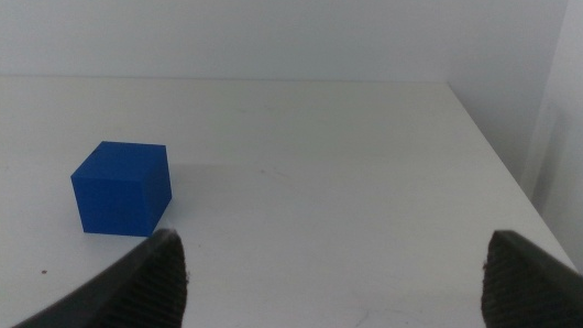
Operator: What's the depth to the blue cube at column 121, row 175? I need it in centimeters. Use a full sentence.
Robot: Measured from the camera, the blue cube at column 121, row 175 is 35.4 centimeters away.
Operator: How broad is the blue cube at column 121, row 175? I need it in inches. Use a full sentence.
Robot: A gripper closing on the blue cube at column 121, row 175 needs an opening of about 3.0 inches.
